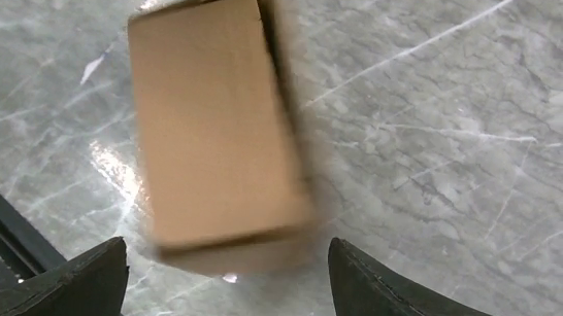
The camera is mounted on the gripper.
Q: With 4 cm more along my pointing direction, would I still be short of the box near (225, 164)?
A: Nope.
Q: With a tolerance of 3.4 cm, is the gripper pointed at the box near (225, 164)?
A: Yep.
